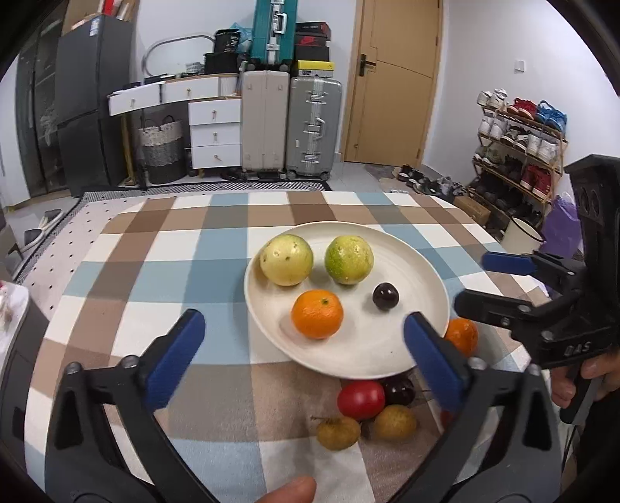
Prompt: Say whether the red fruit near <360, 399> is located less than 300mm from the camera that shot this. (yes/no)
Response: Yes

Prompt: Need depth of the wooden door near <391, 77> from the camera. Report lengths in millimetres.
Response: 1904

Prompt: Between the checked tablecloth near <174, 252> and the dark plum near <385, 296>, which is nearer the lens?
Response: dark plum

